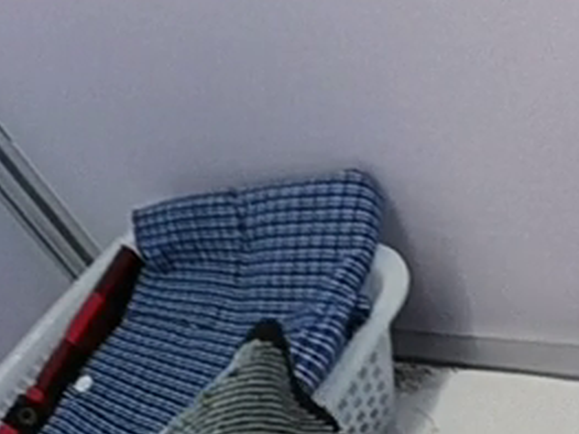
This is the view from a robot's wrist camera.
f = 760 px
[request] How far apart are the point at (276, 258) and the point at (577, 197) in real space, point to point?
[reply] Approx. 17.3 cm.
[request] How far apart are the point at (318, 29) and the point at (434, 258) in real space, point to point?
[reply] Approx. 15.8 cm.
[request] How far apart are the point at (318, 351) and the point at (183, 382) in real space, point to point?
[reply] Approx. 13.9 cm.
